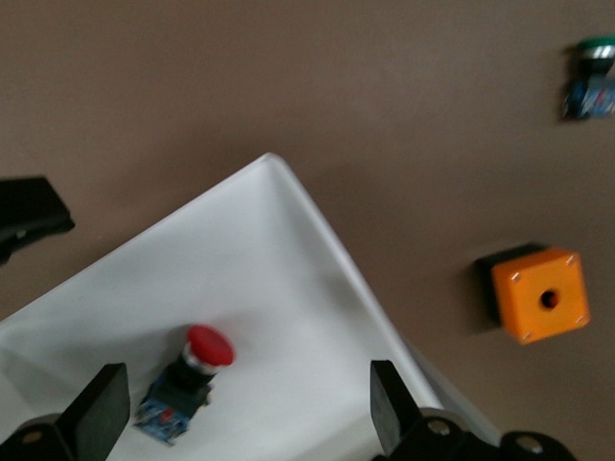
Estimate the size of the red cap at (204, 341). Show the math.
Physical span ≈ 3.9 cm
Opposite edges: (190, 327), (228, 365)
Span in pixels = √((228 − 190)² + (365 − 327)²) = 54 px
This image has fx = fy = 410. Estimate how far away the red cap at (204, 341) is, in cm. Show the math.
Distance from the camera = focal length × physical span / span in pixels = 410 × 3.9 / 54 = 29.6 cm
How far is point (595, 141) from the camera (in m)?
0.46
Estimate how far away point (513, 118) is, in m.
0.45
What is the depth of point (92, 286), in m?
0.29
